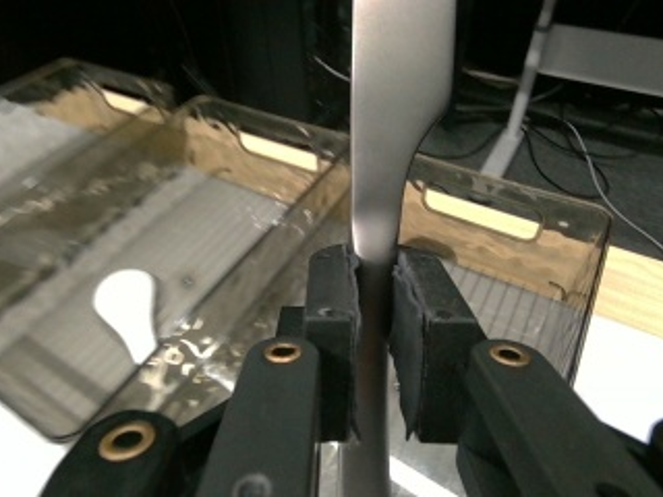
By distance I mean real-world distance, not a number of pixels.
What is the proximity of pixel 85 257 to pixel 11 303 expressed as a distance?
60 millimetres

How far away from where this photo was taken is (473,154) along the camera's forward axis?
5.068 ft

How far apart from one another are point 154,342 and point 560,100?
1.840 m

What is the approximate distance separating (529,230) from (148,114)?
0.316m

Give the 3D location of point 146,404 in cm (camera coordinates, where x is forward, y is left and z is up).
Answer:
(20.7, 8.6, -7.3)

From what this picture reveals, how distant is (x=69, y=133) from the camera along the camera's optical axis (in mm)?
483

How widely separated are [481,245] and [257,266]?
0.168m

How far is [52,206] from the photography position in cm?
33.4

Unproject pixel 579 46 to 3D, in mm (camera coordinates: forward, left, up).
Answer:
(1300, -713, 583)

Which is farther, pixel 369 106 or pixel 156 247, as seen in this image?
pixel 156 247

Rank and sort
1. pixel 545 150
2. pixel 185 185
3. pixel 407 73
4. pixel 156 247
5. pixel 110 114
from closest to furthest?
pixel 407 73
pixel 156 247
pixel 185 185
pixel 110 114
pixel 545 150

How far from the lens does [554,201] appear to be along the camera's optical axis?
0.287m

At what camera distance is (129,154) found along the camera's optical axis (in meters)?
0.378

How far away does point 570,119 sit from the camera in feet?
5.440

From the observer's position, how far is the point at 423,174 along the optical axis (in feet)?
1.045

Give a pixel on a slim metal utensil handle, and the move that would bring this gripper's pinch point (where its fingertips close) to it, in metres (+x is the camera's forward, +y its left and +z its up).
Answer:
[398, 102], offset (-0.029, -0.005, 0.033)

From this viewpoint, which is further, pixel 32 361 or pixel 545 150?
pixel 545 150

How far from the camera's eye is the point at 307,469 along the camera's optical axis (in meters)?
0.047
